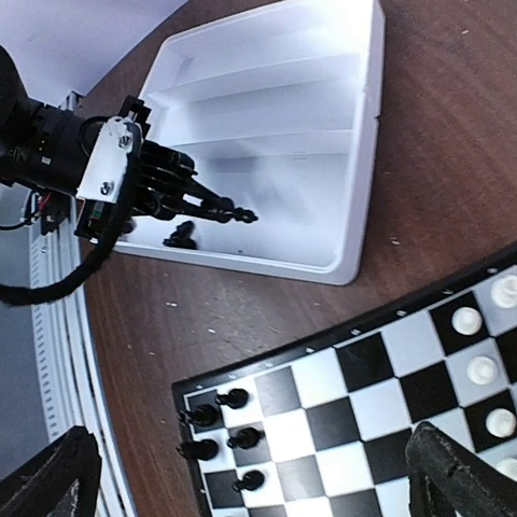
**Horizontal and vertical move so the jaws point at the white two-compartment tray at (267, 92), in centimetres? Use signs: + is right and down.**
1.9, -10.0

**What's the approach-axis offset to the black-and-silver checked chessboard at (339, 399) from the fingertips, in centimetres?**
9.8

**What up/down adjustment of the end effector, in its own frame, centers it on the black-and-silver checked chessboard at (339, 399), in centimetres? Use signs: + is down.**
8.2

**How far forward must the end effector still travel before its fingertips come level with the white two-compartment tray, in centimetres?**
31.1

